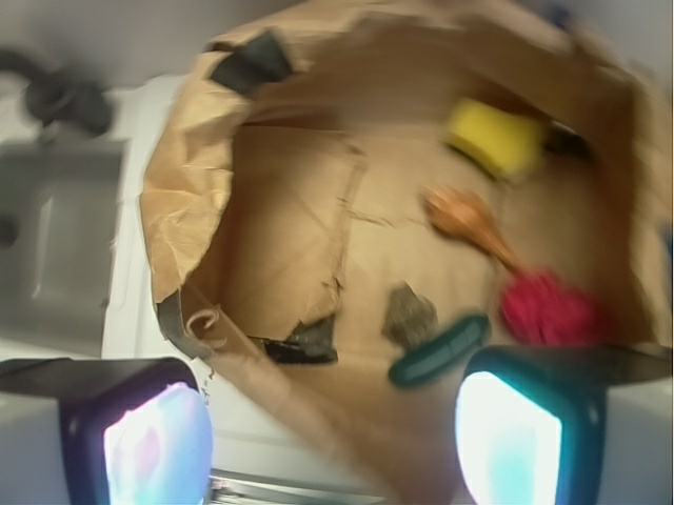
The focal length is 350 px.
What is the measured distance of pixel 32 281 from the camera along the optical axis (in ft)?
0.958

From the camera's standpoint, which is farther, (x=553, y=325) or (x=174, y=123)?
(x=553, y=325)

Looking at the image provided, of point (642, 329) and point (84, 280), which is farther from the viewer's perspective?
point (84, 280)

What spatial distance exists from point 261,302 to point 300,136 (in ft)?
0.407

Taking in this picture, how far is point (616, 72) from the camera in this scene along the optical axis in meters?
0.149

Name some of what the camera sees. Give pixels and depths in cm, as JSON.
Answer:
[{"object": "shell", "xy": [468, 221], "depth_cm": 21.9}, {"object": "yellow sponge", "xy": [496, 137], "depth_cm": 22.2}, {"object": "brown paper bag", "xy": [173, 210], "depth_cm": 14.8}, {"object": "red crumpled cloth", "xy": [548, 311], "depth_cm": 19.5}, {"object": "dark rock", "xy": [408, 315], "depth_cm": 21.3}]

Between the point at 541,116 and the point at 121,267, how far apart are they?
31.3cm

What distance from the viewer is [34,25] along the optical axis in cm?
21.4

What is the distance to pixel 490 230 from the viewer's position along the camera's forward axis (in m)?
0.224

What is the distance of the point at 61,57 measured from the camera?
0.799ft

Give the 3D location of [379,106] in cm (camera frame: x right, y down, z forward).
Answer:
(4.3, -10.9, 24.8)

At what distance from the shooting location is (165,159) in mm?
153

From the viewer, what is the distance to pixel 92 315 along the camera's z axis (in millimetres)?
283

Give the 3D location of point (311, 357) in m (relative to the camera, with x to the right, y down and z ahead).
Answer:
(-0.006, 0.068, 0.236)

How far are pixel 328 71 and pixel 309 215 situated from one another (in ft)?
0.311

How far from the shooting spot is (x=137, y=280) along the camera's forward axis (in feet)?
0.846

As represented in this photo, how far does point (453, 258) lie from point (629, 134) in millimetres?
120
